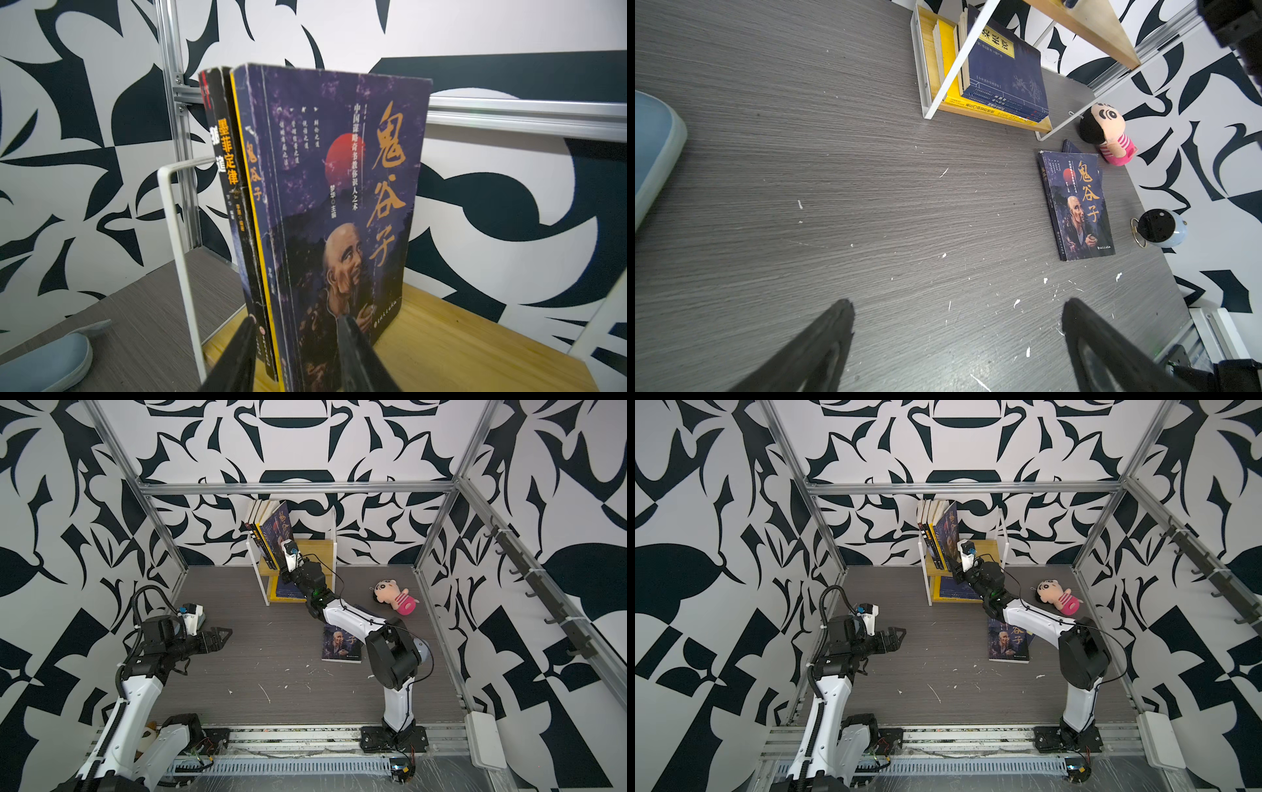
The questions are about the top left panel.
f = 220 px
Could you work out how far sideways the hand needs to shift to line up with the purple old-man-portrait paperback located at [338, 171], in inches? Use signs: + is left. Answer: -1
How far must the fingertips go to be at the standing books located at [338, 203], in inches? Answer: 3
